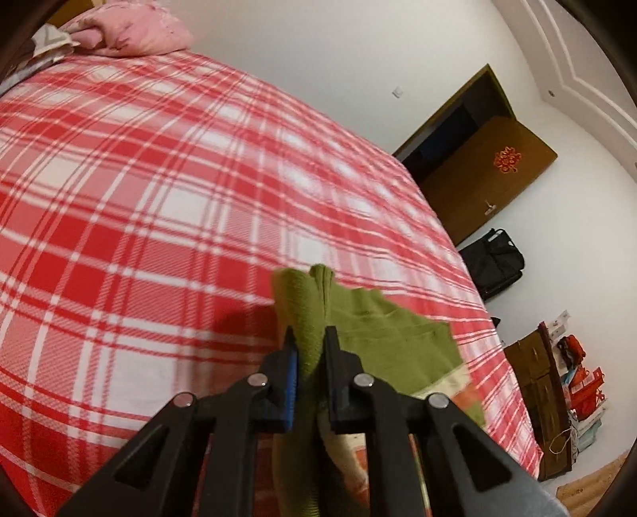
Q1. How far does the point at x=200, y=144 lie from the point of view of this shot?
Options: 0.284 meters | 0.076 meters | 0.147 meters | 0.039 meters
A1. 0.284 meters

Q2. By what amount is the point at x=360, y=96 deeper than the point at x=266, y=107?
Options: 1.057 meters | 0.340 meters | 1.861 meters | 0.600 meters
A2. 1.057 meters

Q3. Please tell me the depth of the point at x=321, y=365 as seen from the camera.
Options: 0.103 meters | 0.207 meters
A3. 0.103 meters

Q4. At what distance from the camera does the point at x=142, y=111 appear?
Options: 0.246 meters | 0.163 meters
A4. 0.246 meters

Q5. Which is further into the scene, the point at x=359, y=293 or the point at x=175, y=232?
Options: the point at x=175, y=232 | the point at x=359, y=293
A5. the point at x=359, y=293

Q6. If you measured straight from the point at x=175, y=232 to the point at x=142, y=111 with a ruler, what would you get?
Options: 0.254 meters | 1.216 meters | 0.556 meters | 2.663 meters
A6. 0.254 meters

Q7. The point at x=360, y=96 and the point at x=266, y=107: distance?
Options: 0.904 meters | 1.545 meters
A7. 1.545 meters

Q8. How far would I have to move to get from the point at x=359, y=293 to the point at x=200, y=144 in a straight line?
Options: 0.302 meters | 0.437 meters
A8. 0.302 meters

